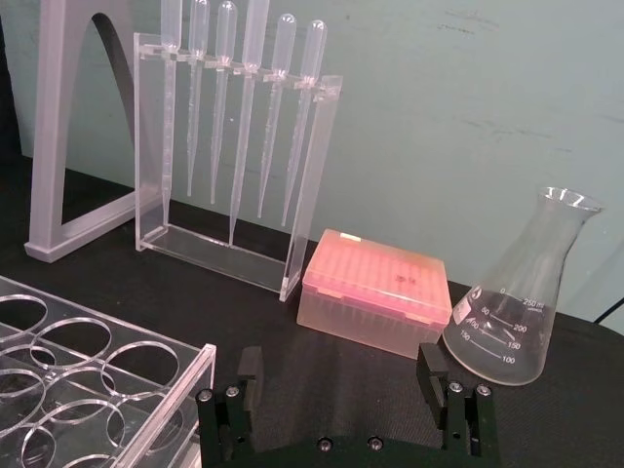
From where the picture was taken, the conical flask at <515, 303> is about 29 cm away.
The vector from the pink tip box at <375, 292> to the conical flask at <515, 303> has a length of 10 cm.
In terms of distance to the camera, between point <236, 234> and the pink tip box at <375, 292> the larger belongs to point <236, 234>.
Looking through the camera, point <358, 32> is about 61 cm away.
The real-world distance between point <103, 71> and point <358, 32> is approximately 50 cm.
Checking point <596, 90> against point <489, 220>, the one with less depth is point <596, 90>.
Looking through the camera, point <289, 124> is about 71 cm away.
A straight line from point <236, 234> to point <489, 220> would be 50 cm long.
